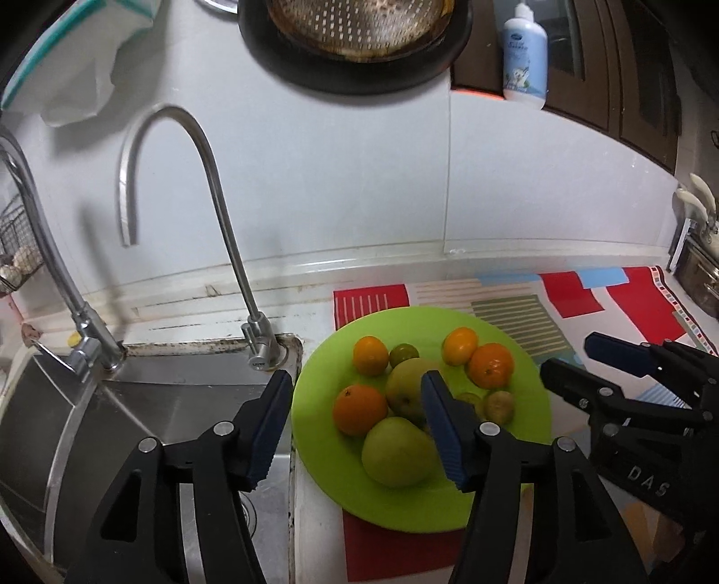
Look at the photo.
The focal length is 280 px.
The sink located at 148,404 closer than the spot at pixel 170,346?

yes

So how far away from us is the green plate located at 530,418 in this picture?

18.0 cm

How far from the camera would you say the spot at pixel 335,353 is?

25.3 cm

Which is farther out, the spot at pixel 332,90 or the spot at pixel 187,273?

the spot at pixel 187,273

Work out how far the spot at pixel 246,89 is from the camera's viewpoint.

19.7 cm

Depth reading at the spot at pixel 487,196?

29.1 cm

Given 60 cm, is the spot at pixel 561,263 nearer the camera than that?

yes

